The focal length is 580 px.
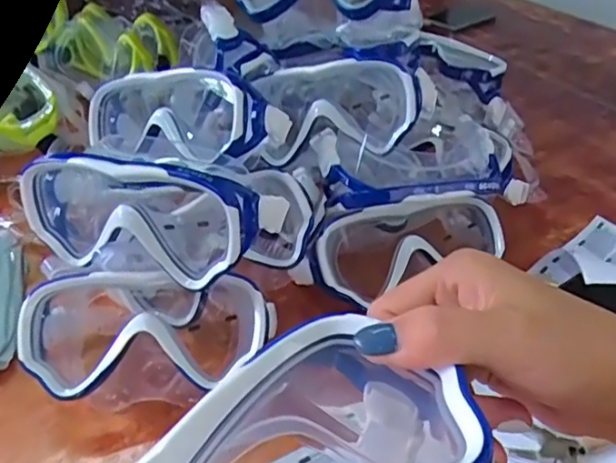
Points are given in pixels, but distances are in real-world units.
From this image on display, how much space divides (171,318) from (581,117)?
65.0 cm

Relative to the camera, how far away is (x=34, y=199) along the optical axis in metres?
0.435

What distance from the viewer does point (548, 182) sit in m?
0.679

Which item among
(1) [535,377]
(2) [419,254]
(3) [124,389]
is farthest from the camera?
(2) [419,254]

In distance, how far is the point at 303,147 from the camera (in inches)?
21.26

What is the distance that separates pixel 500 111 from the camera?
2.121 feet

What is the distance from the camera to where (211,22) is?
1.741 ft

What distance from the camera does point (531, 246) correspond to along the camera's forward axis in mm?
589

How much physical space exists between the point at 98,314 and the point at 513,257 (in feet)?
1.301

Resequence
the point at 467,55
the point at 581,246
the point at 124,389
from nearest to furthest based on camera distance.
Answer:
the point at 124,389, the point at 581,246, the point at 467,55

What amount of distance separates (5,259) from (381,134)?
36.5cm

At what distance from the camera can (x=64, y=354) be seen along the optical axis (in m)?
0.458

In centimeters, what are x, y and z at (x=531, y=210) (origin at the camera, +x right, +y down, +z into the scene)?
(24.3, -2.3, 62.3)

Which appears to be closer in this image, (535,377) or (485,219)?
(535,377)

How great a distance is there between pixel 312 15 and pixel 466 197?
255 millimetres

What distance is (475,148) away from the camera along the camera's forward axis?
1.759ft

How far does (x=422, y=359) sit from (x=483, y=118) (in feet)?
1.676

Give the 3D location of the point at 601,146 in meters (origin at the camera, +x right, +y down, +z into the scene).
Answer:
(0.387, -0.111, 0.750)

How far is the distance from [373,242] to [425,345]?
39.8cm

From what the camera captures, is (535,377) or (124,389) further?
(124,389)

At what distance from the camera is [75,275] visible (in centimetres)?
42.3

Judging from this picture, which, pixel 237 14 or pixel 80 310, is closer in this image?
pixel 80 310

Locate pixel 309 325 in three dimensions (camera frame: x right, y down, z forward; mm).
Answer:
(1, 35, 219)
